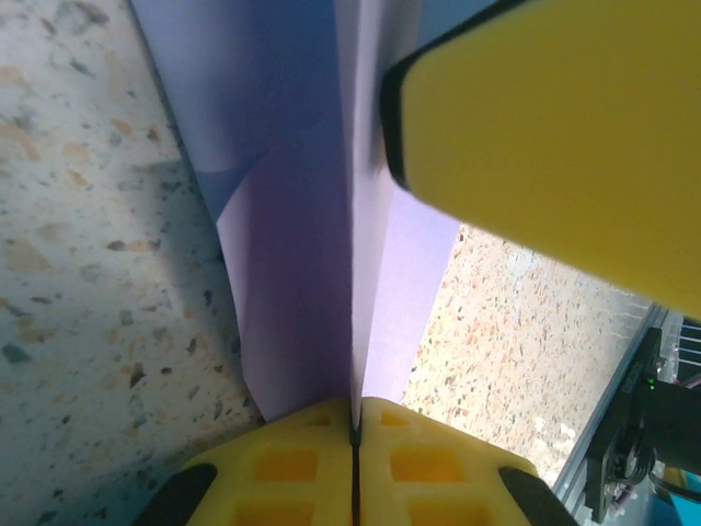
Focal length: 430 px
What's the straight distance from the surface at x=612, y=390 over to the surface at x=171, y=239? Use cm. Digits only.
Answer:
36.2
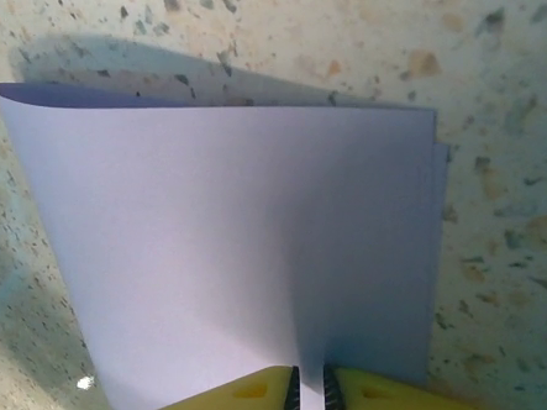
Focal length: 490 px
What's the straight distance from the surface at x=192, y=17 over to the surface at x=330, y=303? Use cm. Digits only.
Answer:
5.0
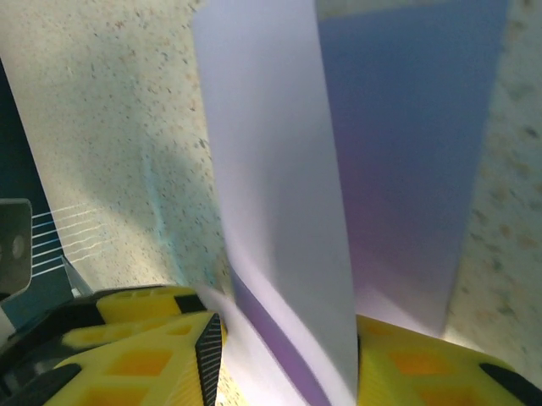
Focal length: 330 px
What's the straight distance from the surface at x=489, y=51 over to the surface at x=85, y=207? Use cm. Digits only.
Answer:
40.0
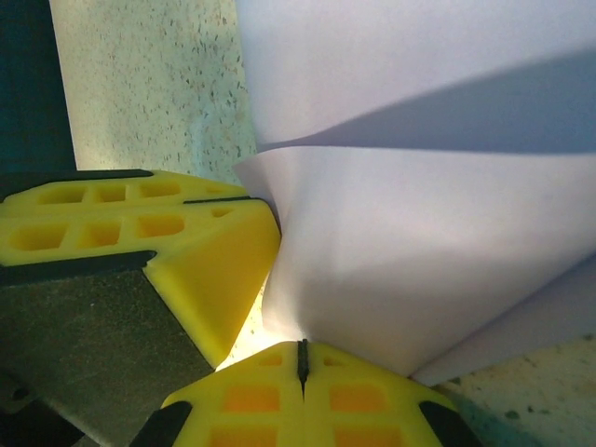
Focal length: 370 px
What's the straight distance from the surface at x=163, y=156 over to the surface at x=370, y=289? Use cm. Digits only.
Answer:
14.6
